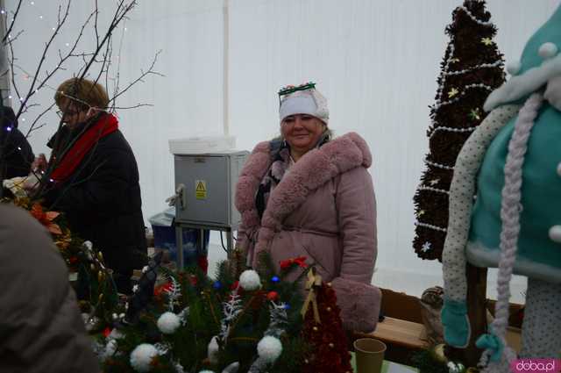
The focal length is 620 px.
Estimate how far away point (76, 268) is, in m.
2.250
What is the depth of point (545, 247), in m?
1.740
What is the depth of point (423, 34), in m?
4.379
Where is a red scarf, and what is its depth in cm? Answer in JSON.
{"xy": [84, 147], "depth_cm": 304.3}
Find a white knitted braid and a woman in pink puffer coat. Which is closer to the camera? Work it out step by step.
White knitted braid: pixel (511, 222), depth ≈ 171.0 cm
Woman in pink puffer coat: pixel (313, 204), depth ≈ 260.8 cm
Compare the depths: 171.0 < 260.8
Closer: white knitted braid
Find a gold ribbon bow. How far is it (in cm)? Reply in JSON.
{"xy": [312, 294], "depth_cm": 180.6}
